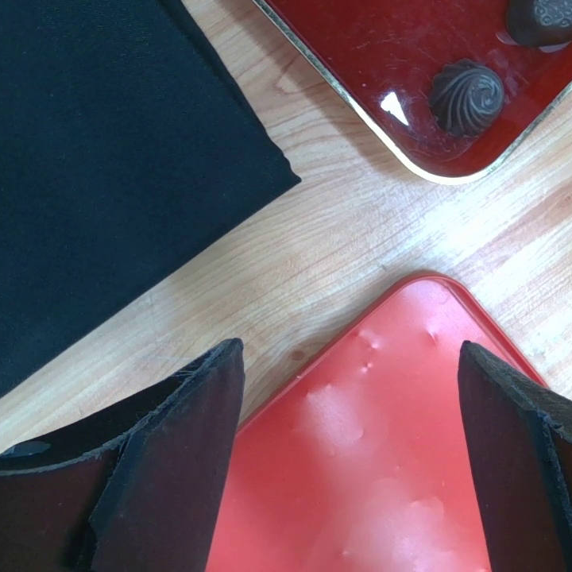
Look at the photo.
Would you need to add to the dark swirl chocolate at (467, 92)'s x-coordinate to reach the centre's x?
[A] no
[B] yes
A
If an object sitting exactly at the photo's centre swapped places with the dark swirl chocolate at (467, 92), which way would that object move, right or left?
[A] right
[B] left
A
